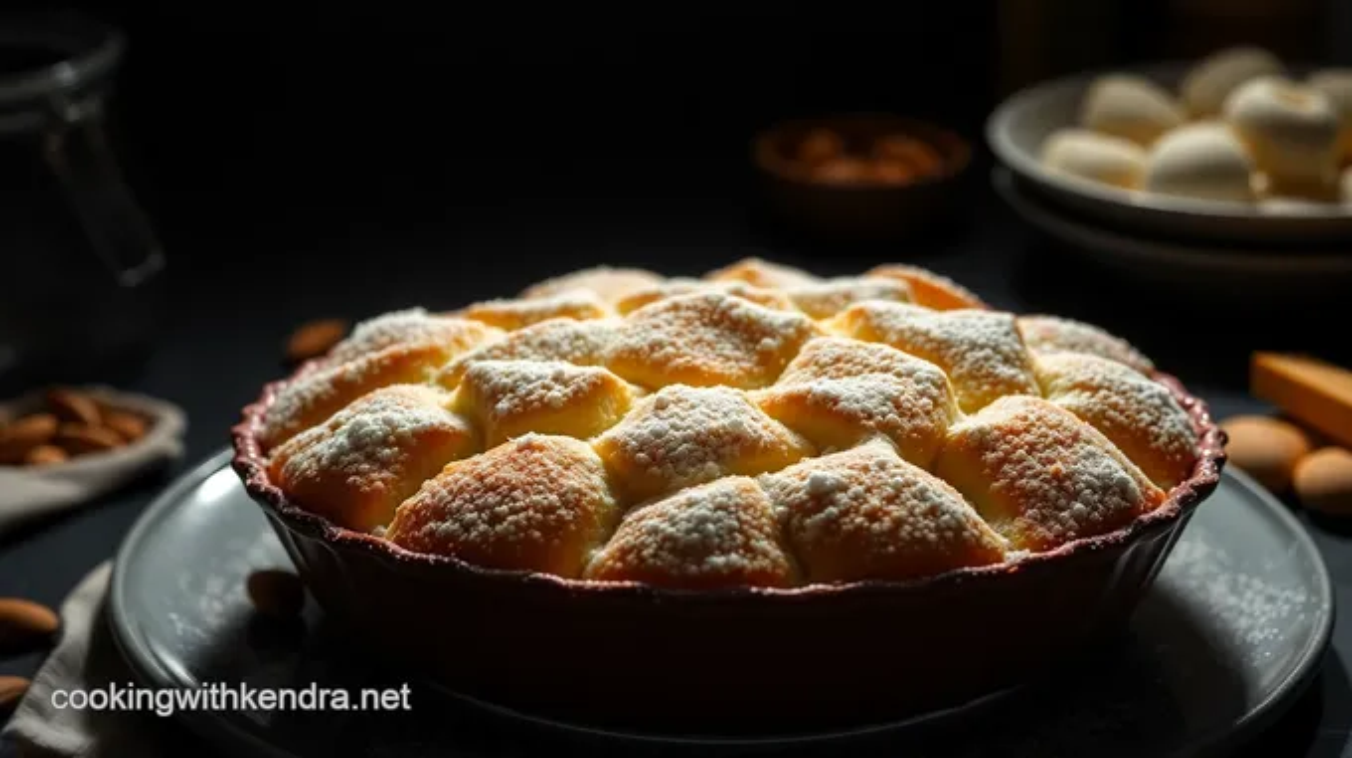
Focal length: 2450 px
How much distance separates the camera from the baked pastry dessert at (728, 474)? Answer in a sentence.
The estimated depth of the baked pastry dessert at (728, 474) from the camera is 0.636 meters.
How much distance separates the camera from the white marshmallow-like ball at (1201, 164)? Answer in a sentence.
The estimated depth of the white marshmallow-like ball at (1201, 164) from the camera is 0.908 meters.
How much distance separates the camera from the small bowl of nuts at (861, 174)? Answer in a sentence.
The estimated depth of the small bowl of nuts at (861, 174) from the camera is 1.035 meters.
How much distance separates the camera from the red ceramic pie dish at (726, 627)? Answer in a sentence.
The estimated depth of the red ceramic pie dish at (726, 627) from the camera is 0.604 meters.
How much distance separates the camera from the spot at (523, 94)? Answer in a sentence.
The estimated depth of the spot at (523, 94) from the camera is 1.141 meters.
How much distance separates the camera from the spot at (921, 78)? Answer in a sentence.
The estimated depth of the spot at (921, 78) from the camera is 1.158 meters.
